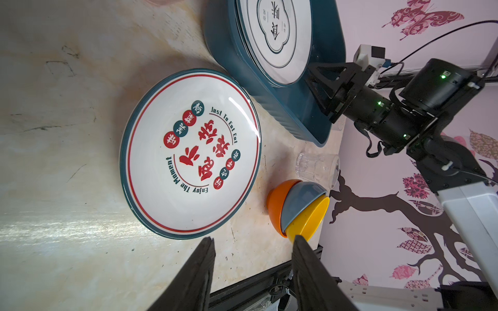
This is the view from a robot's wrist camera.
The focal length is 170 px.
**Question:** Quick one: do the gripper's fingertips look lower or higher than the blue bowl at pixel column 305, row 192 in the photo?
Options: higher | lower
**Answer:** lower

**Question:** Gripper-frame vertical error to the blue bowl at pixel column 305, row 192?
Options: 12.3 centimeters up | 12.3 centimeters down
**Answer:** 12.3 centimeters down

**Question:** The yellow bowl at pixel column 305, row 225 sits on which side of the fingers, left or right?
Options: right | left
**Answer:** right

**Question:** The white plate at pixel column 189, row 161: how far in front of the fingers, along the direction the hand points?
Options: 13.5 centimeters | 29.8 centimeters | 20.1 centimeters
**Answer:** 13.5 centimeters

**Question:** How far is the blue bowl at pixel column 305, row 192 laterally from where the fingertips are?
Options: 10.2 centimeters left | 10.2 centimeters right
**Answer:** 10.2 centimeters right

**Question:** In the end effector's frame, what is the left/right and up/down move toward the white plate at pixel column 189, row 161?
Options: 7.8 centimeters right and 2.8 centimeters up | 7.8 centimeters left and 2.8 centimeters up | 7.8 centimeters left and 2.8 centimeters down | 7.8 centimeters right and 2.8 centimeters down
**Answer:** 7.8 centimeters left and 2.8 centimeters down

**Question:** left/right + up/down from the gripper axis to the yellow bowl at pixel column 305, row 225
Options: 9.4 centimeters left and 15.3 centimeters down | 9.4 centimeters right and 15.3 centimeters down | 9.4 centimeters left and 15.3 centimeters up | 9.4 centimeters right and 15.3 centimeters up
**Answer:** 9.4 centimeters right and 15.3 centimeters down

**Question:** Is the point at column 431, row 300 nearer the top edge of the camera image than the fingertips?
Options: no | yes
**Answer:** no

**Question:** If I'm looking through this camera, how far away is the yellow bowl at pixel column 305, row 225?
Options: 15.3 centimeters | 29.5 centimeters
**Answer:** 29.5 centimeters

